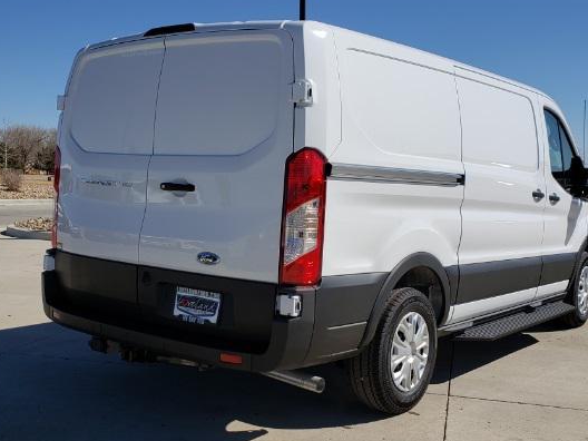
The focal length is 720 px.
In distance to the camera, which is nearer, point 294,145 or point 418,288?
point 294,145

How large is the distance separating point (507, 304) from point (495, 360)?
0.54m

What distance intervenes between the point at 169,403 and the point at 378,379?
4.51ft

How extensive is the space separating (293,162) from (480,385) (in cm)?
243

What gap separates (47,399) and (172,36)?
2390 millimetres

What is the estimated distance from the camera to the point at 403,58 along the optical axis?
14.0 ft

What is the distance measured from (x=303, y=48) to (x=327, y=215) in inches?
33.4

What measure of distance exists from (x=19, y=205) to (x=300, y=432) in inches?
1024

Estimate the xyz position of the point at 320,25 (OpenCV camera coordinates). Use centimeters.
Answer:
(14, -101, 372)

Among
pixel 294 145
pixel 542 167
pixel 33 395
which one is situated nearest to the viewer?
pixel 294 145

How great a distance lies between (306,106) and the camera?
3.56 m

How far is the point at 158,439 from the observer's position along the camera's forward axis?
395 cm

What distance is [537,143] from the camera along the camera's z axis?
5.79 meters

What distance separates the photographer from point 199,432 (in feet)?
13.3

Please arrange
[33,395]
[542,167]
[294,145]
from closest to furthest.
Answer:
[294,145] < [33,395] < [542,167]

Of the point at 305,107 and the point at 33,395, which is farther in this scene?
the point at 33,395

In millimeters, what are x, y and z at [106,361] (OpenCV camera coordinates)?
(-1415, 1063, 5436)

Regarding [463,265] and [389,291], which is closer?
[389,291]

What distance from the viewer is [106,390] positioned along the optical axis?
189 inches

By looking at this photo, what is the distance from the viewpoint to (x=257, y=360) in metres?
3.58

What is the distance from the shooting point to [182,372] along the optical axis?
17.2 ft

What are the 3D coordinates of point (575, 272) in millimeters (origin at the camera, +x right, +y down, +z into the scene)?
(2588, 476, 6564)

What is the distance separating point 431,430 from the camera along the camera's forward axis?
13.5 ft
